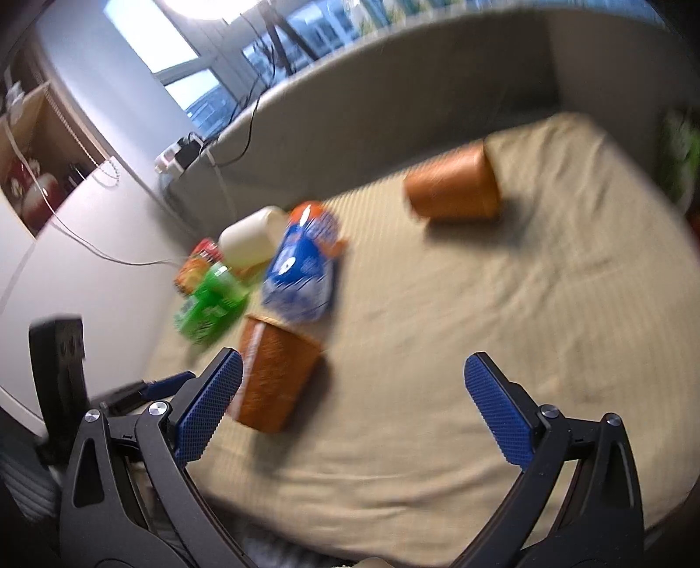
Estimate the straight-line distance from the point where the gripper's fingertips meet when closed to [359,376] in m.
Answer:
0.083

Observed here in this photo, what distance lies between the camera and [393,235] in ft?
0.940

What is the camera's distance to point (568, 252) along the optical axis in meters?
0.161

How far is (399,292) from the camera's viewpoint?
233mm

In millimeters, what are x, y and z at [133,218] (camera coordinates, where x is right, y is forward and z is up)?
(-537, 494, 143)

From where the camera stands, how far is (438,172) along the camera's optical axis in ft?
0.699

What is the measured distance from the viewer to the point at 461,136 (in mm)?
344

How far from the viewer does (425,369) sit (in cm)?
17.6

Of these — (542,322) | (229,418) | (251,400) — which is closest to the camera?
(542,322)

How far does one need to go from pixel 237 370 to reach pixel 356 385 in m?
0.118

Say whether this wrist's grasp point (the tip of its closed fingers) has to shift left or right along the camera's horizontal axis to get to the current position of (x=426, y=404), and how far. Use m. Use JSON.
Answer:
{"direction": "right", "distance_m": 0.049}

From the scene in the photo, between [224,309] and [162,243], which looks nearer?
[224,309]

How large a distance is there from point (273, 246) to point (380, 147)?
223 mm

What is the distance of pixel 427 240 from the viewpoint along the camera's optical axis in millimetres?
255

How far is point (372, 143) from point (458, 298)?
295 millimetres

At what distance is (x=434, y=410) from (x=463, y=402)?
20mm

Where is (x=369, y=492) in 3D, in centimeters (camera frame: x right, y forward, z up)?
(1.2, 13.4, -14.2)

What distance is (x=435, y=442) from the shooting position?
0.139 metres

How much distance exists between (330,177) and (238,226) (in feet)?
0.586

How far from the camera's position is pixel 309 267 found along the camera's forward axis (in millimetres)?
247

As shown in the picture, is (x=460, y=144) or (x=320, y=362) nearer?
(x=320, y=362)

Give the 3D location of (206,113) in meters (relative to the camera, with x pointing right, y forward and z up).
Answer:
(-0.596, 0.845, 0.674)

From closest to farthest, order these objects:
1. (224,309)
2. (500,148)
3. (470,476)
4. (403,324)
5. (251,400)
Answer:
(470,476), (251,400), (403,324), (500,148), (224,309)

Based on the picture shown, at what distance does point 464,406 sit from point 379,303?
11.9 centimetres

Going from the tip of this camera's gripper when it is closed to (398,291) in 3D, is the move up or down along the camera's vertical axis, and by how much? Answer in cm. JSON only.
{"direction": "up", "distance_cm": 2.3}

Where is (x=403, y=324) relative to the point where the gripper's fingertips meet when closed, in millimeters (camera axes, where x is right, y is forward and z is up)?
(40, 82, -2)

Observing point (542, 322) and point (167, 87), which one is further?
point (167, 87)
